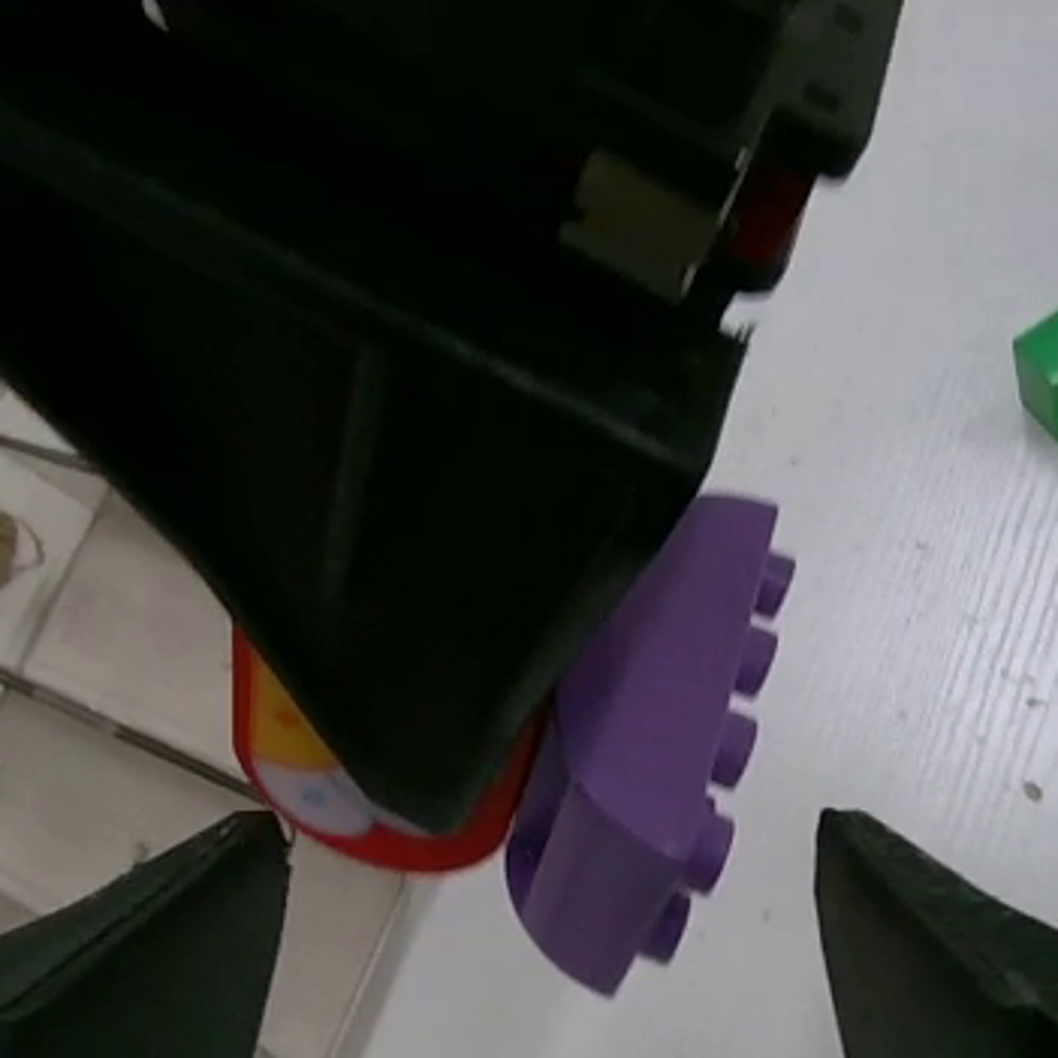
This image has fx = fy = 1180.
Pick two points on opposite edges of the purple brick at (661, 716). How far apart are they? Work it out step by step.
True size ≈ 6.4 cm
Endpoints: (576, 977), (732, 499)
Size in pixels = sqrt((732 - 576)^2 + (977 - 499)^2) = 503 px
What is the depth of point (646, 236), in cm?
7.6
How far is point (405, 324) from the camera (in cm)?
7.8
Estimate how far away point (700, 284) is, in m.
0.088
